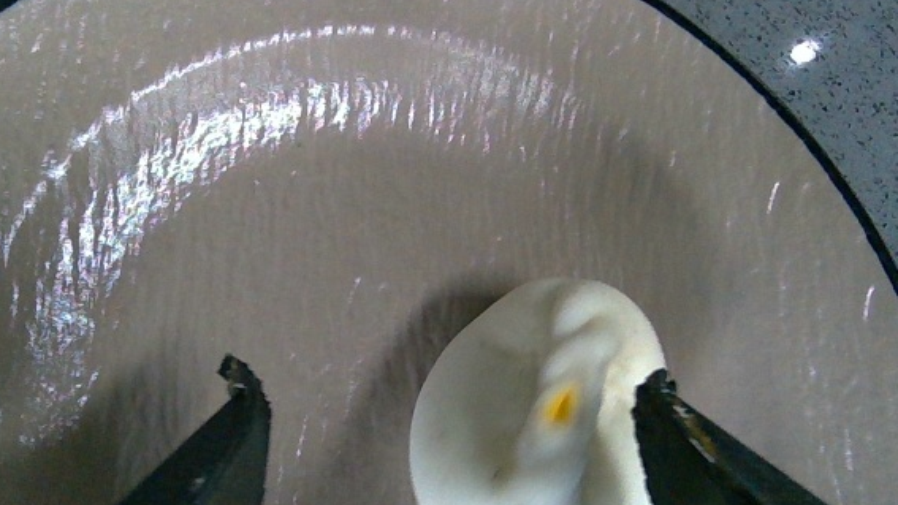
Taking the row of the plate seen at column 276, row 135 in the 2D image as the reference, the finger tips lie below it.
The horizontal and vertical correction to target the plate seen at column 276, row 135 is 3 centimetres to the left and 2 centimetres up.
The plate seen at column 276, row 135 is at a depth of 14 centimetres.
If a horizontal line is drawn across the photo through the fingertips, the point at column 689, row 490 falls below it.
